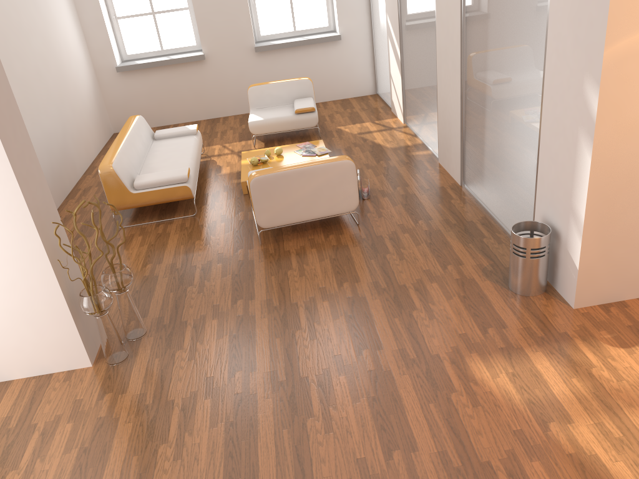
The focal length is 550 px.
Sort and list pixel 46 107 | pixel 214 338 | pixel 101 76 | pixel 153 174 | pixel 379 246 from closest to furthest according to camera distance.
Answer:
pixel 214 338
pixel 379 246
pixel 153 174
pixel 46 107
pixel 101 76

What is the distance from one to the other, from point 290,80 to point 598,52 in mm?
5250

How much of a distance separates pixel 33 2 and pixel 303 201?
4.42m

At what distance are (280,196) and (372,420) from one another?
2239 mm

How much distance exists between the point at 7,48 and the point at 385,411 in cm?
525

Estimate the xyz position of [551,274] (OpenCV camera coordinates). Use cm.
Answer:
(160, 24, 381)

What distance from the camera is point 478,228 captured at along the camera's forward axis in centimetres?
466

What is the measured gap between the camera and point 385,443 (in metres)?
2.80

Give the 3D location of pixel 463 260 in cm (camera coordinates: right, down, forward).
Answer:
(111, 16, 425)

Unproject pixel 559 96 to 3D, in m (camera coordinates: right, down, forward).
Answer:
(1.44, -0.86, 3.32)

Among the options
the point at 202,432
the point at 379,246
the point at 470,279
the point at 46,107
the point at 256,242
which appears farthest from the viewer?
the point at 46,107

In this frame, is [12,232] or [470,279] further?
[470,279]

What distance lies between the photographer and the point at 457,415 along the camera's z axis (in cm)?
291

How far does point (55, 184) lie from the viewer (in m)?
6.26

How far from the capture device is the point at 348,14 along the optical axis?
844 cm

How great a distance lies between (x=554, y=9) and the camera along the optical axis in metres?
3.22

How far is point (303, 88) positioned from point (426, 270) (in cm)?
428

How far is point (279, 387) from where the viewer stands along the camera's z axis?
326 cm

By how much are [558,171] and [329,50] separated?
590 cm

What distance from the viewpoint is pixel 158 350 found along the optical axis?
12.2 ft

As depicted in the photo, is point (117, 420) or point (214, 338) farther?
point (214, 338)

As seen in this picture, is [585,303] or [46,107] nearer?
[585,303]

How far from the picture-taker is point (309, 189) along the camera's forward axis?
15.3ft
